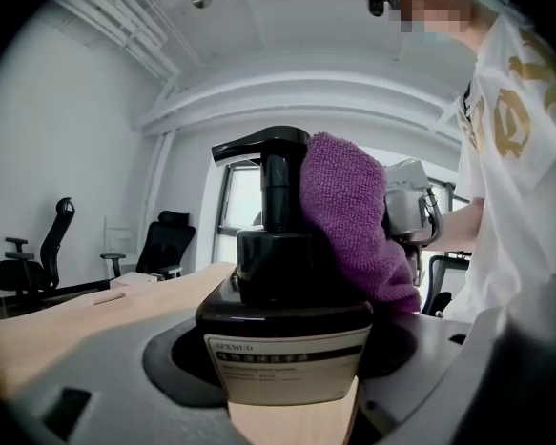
Q: Which is farther from the spot the photo was taken from, the spot at pixel <197, 302> or the spot at pixel <196, 194>?
A: The spot at pixel <196, 194>.
Q: Estimate the depth separation of the spot at pixel <278, 111> relative to the spot at pixel <274, 213>. Answer in centimetres. A rough figure will do.
A: About 105 centimeters.
Q: Estimate how far the spot at pixel <274, 213> lies from the spot at pixel <278, 111> in the physical scene. Answer in centimetres. A rough figure will do.
A: About 146 centimeters.
Q: Could you tell me how far apart the spot at pixel <197, 302> and the spot at pixel <194, 192> really are (centimetres)? A rough figure will do.
A: About 133 centimeters.
Q: Is it more than 300 centimeters from the camera to the spot at pixel <194, 192>?
A: Nope.
Q: I'd like the distance from the camera to the spot at pixel <171, 194>. Answer in centimetres. A rough figure will do.
A: About 150 centimeters.
